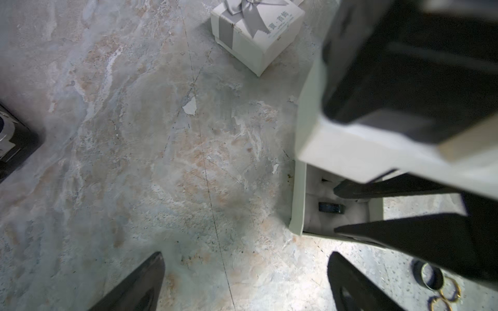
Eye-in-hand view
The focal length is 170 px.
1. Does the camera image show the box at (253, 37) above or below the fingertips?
above
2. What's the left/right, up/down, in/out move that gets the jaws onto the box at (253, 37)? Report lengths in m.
right: 0.008 meters, up: 0.111 meters, forward: 0.149 meters
